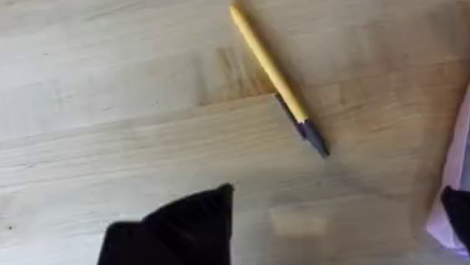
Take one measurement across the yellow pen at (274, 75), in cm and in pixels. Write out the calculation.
Real size ≈ 14.6 cm
Endpoints: (231, 4), (324, 156)
Apparent size = √((324 - 231)² + (156 - 4)²) = 178 px
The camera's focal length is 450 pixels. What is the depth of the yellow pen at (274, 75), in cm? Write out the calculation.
Depth = focal length × real size / apparent size = 450 × 14.6 / 178 = 36.9 cm
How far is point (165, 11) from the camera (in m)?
0.386
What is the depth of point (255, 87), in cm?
37.2
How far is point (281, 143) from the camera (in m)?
0.367
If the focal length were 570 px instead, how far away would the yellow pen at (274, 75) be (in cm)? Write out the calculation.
Depth = focal length × real size / apparent size = 570 × 14.6 / 178 = 46.8 cm
